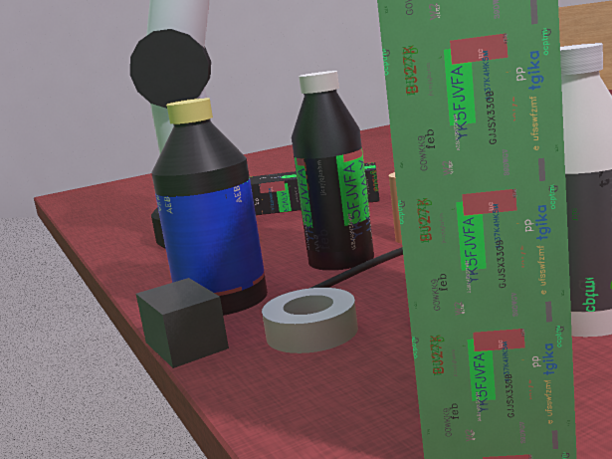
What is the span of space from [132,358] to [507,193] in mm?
2028

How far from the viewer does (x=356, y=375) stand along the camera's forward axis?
388 mm

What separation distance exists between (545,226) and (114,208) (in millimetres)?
730

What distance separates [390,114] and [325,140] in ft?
0.908

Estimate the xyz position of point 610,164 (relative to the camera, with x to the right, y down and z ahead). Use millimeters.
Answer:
(159, -34, 369)

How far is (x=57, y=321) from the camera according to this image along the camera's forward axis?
8.439ft

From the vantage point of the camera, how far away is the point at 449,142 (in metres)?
0.260

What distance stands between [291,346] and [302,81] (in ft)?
0.713

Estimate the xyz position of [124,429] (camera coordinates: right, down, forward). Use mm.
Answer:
(-443, 490, 1755)

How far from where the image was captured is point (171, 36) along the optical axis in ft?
2.064

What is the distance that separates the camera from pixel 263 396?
0.380 meters

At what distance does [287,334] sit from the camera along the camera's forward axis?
42.4cm

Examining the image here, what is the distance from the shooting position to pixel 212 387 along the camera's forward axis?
1.304ft

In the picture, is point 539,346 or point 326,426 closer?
point 539,346

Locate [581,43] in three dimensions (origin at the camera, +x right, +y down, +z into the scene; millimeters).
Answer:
(840, -567, 2154)

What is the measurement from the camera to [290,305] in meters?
0.458

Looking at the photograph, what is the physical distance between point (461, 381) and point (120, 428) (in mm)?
1622

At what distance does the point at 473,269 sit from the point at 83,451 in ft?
5.280

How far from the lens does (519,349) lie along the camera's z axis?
0.280 meters
